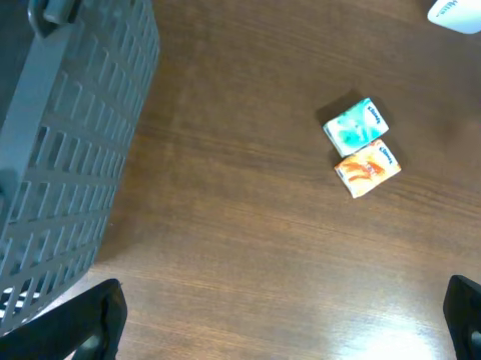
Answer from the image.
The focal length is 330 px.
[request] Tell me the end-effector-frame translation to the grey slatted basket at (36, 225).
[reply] 18.3 centimetres to the left; 6.0 centimetres down; 12.5 centimetres forward
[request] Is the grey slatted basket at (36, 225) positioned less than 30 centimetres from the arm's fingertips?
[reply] yes
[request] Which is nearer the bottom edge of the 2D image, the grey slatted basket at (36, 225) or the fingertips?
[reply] the fingertips
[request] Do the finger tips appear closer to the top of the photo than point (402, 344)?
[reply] yes
